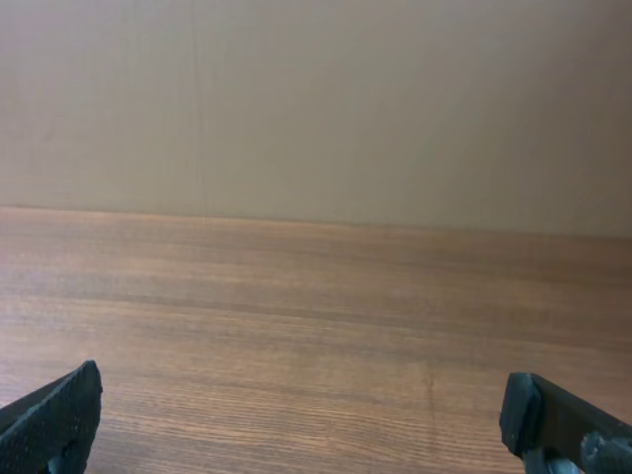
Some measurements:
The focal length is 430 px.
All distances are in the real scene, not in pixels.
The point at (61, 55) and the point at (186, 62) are 0.175 metres apart.
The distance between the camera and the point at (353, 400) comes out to 0.332 metres.
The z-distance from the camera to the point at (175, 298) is 0.454 metres.
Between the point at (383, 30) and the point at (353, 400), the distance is 0.428 metres.
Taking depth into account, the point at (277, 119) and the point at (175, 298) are 0.276 metres apart.
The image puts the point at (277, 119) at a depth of 0.580 metres.
